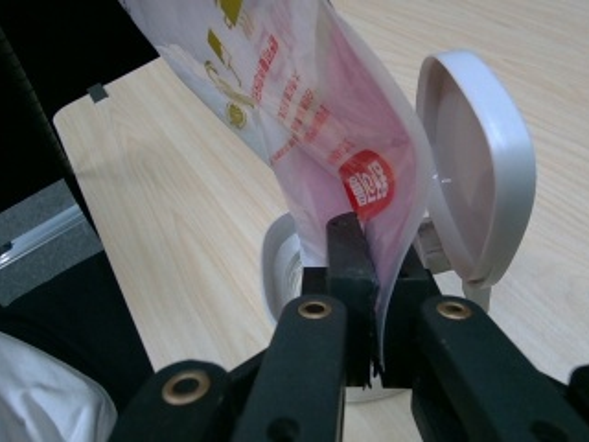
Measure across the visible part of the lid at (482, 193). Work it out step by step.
Actual span: about 7.8 cm
Opposite edges: (465, 52), (493, 282)
Span in pixels = sqrt((493 - 465)^2 + (282 - 52)^2) = 232 px
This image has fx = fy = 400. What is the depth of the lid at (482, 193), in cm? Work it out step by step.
Distance = focal length * actual span / span in pixels = 400 * 7.8 / 232 = 13.4 cm
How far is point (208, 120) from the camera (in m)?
0.451
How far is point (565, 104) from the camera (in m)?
0.359
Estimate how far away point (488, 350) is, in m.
0.060
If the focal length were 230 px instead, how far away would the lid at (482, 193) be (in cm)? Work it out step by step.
Distance = focal length * actual span / span in pixels = 230 * 7.8 / 232 = 7.7 cm
